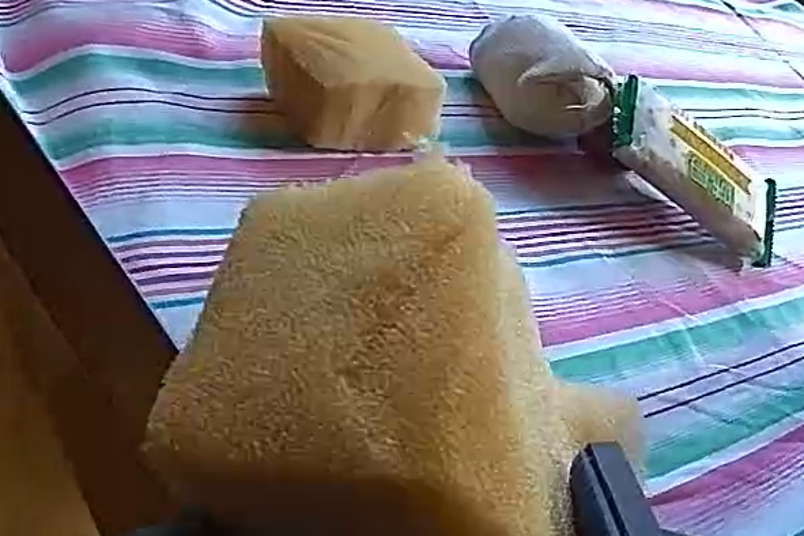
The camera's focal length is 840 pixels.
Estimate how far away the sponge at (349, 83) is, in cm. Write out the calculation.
Actual size: about 7.5 cm
Opposite edges: (267, 83), (442, 83)
Size in pixels = 442 - 267 = 175 px
Depth = focal length * actual size / size in pixels = 840 * 7.5 / 175 = 36.0 cm
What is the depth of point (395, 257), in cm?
10.6
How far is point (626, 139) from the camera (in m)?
0.385
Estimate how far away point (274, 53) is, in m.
0.348
